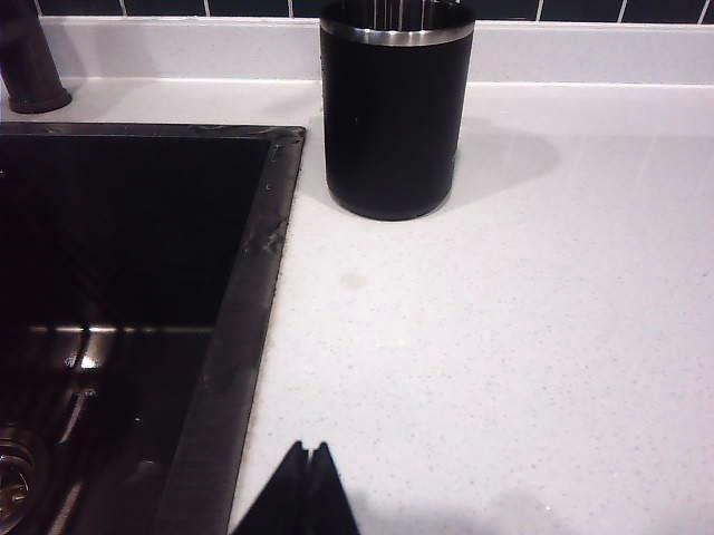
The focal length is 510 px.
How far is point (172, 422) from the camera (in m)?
0.429
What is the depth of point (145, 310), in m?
0.492
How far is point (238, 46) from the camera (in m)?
0.481
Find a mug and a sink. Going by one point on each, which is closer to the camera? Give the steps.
Mug: at (396, 105), depth ≈ 27.0 cm
Sink: at (134, 279), depth ≈ 47.0 cm
Depths: 27.0 < 47.0
Closer to the camera: mug
